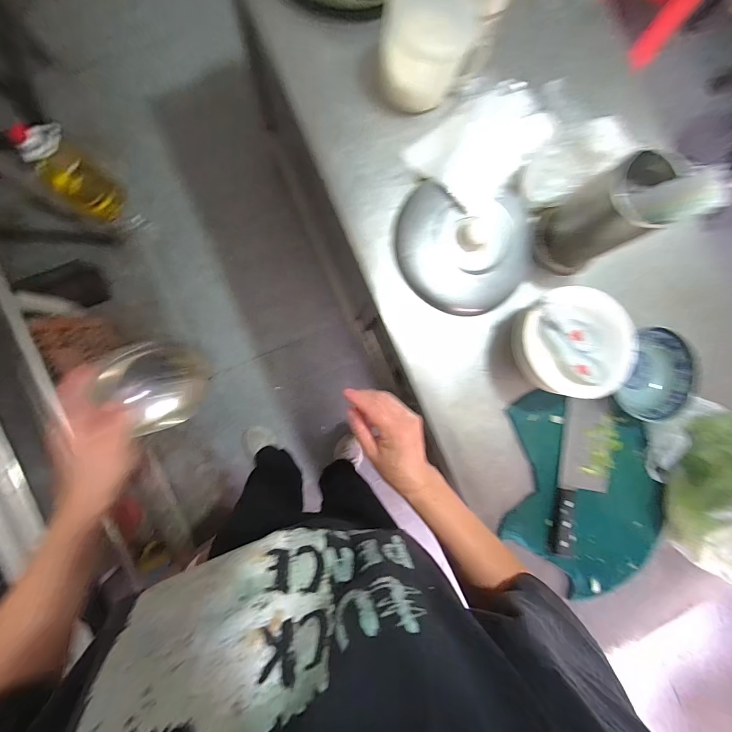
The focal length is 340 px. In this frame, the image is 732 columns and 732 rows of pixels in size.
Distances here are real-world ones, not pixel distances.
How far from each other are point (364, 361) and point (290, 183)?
0.651 meters

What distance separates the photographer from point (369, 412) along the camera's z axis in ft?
1.170

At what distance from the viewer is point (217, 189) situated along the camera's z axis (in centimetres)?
116.4

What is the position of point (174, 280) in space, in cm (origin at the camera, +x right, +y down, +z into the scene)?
(-66.8, -29.8, 119.7)

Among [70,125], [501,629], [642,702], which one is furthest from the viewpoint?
[642,702]

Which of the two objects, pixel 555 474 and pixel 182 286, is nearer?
pixel 555 474

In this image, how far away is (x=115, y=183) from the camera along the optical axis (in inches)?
46.24

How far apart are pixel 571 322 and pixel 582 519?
1.035 ft

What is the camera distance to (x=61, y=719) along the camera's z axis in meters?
0.186

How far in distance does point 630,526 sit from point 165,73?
2008 mm

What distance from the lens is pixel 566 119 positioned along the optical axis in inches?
21.60

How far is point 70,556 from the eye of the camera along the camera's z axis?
31.0 cm

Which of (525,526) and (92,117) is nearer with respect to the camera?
(525,526)

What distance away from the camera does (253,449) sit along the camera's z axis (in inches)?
47.67

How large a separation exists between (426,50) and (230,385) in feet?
3.448

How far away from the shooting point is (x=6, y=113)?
3.754ft

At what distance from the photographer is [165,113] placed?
119.7cm

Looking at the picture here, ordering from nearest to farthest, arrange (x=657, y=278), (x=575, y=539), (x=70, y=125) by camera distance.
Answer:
1. (x=575, y=539)
2. (x=657, y=278)
3. (x=70, y=125)

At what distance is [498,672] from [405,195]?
1.798 feet

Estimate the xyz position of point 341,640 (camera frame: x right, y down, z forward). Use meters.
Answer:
(-0.015, 0.164, 0.205)

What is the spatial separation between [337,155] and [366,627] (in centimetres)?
57.8

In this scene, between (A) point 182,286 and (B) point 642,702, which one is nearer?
(A) point 182,286

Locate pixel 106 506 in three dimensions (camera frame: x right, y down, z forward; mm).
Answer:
(-248, 134, 328)
